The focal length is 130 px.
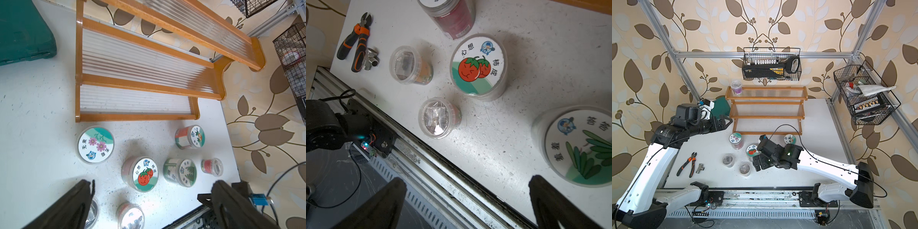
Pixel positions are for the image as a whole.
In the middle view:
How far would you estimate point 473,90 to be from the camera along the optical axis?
17.8 cm

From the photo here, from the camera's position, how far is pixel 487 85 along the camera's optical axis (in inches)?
6.72

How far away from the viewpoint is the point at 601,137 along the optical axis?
12.8cm

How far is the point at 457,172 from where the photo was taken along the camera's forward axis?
0.285 metres

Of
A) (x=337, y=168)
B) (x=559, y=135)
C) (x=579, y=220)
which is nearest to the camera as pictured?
(x=579, y=220)

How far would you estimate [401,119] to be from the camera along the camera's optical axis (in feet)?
1.097

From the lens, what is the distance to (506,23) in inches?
9.54

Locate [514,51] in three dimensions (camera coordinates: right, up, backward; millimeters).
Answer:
(105, 111, -238)

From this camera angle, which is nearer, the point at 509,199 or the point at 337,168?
the point at 509,199

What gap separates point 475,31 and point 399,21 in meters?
0.212

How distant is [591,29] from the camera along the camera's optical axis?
195mm

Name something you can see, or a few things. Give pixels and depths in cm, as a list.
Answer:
- grass-lid tub (588, 146): 13.2 cm

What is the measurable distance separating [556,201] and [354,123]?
1.275ft

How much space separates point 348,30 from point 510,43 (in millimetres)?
489

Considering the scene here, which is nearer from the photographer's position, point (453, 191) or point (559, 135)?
point (559, 135)

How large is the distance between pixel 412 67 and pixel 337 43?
440 millimetres

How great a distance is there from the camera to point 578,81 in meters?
0.202

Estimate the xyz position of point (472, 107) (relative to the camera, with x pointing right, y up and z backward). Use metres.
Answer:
(0.029, 0.014, -0.267)
